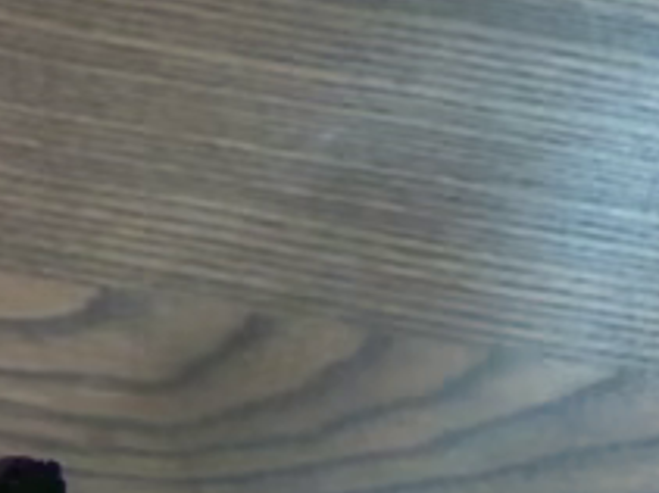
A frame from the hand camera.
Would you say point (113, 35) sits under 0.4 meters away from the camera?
yes
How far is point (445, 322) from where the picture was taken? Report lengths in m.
0.259
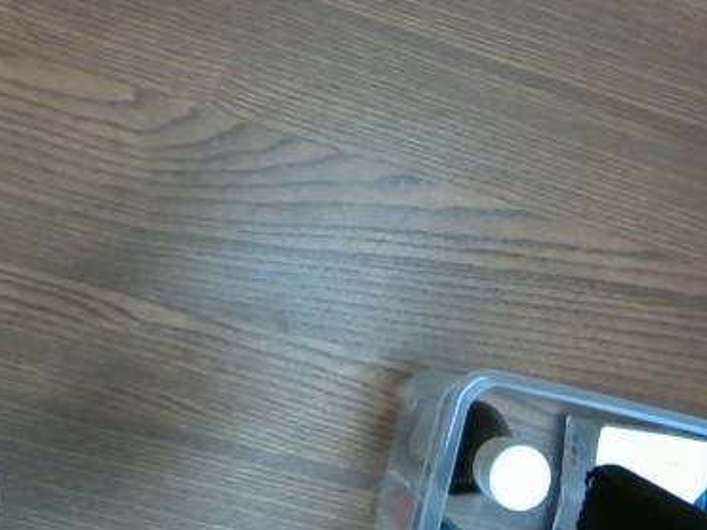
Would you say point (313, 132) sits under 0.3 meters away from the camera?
no
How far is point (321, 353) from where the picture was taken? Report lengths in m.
0.386
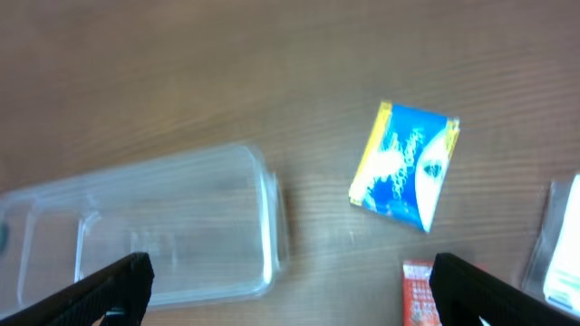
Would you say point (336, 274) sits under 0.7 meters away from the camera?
yes
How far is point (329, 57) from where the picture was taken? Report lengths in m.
0.389
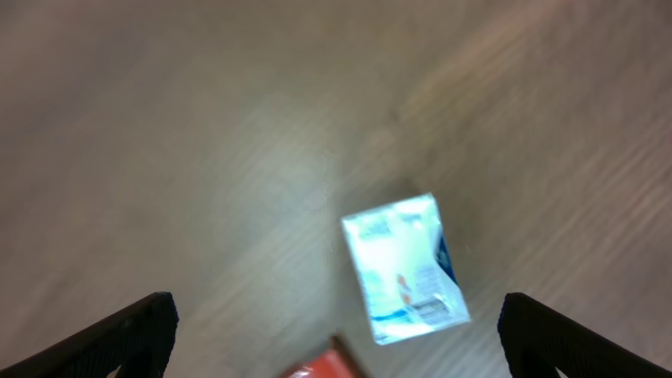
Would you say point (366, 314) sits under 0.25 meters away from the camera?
no
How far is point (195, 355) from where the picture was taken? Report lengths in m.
0.329
